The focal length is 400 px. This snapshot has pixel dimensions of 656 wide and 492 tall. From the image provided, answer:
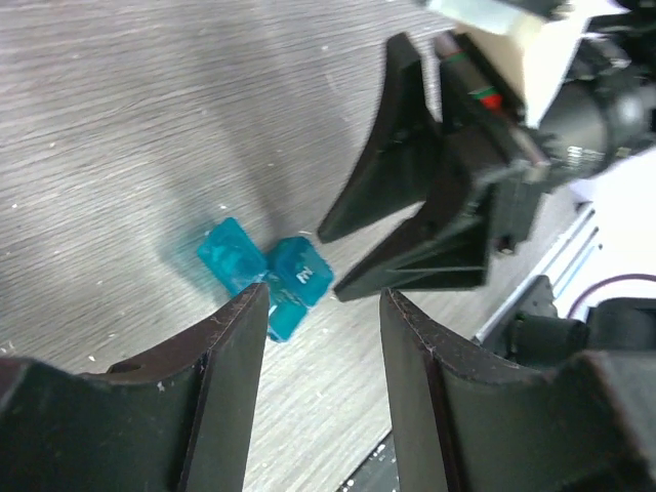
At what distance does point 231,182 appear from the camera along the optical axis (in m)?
0.243

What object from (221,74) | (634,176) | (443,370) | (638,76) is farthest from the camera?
(634,176)

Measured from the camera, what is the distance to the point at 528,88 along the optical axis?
13.3 centimetres

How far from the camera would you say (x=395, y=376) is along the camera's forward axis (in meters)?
0.115

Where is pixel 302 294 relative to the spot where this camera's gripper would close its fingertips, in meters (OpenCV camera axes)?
(-0.013, 0.011, 0.094)

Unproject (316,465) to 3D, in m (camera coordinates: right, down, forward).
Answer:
(-0.008, 0.150, 0.274)

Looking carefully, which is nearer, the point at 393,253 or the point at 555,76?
the point at 555,76

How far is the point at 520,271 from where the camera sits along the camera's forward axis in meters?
0.464

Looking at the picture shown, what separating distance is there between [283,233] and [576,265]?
0.492 m

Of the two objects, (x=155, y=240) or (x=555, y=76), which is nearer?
(x=555, y=76)

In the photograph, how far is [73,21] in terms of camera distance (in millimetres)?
194

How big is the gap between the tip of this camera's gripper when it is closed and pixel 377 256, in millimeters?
56

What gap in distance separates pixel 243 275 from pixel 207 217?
0.042 metres

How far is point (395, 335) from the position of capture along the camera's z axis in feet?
0.377

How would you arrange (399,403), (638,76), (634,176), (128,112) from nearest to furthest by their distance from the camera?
1. (399,403)
2. (638,76)
3. (128,112)
4. (634,176)

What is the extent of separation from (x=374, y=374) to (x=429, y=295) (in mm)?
91

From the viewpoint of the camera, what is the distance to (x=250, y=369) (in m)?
0.117

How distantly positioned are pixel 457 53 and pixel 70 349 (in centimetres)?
21.7

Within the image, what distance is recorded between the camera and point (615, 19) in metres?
0.161

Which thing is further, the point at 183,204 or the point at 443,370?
the point at 183,204

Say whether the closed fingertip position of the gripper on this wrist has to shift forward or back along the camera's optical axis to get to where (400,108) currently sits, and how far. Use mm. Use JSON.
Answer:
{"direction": "forward", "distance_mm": 30}

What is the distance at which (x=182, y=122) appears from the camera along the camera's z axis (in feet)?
0.739

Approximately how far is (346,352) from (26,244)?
0.673 feet

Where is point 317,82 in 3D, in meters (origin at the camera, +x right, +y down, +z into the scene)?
(-0.008, -0.118, 0.287)

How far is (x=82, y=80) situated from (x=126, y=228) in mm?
75

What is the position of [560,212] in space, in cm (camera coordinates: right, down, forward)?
(31.7, -4.8, 54.4)

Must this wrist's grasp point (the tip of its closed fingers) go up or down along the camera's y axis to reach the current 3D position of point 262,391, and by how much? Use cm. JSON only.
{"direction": "down", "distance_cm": 7.3}
